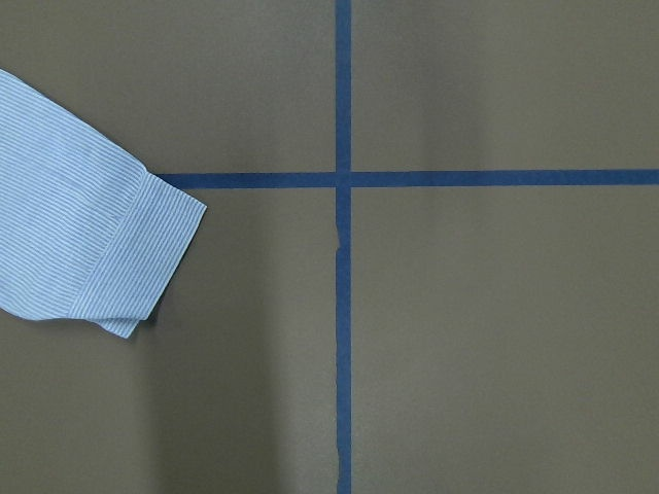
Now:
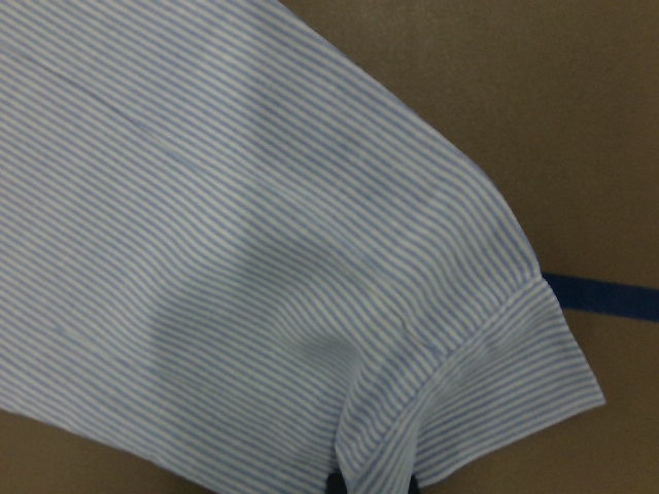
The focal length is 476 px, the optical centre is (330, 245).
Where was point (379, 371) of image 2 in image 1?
[92, 229]
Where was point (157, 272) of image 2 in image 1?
out of view
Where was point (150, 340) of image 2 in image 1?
out of view
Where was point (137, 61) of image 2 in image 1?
out of view
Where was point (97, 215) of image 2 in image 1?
out of view
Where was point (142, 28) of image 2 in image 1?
out of view
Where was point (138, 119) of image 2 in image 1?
out of view
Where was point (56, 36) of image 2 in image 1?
out of view
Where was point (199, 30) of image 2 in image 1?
out of view
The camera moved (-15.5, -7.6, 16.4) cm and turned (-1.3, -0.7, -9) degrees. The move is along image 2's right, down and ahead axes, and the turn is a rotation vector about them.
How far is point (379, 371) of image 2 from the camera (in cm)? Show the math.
Same point in image 1: (92, 229)
Lens distortion: small
With the camera's turn undone = (92, 229) rotated by (1.3, 0.7, 9) degrees = (105, 182)
Shift in x = 105 - 379 = -274 px
Pixels from centre = 105 - 330 = -225 px
Depth = (focal length * move right - pixels from centre * move ahead) / shift = (476 * (-15.5) - (-225) * 16.4) / (-274) = (-7378 - (-3690)) / (-274) = -3688 / (-274) = 13.5 cm
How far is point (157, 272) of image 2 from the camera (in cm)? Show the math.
Same point in image 1: out of view, so can't triangulate
Estimated depth ~ 13.9 cm
